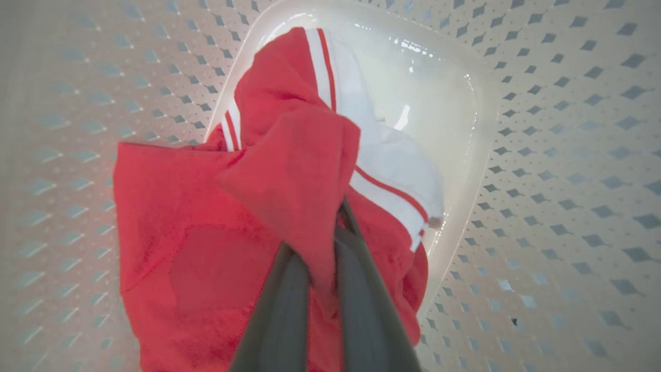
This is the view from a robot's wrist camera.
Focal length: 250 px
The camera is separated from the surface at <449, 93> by 16.6 cm.
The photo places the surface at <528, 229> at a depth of 11.6 cm.
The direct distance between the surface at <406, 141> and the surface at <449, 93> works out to 4.3 cm.
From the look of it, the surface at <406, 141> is 16.6 cm from the camera.
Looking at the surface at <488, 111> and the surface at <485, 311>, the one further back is the surface at <488, 111>.
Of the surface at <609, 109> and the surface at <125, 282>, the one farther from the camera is the surface at <125, 282>.
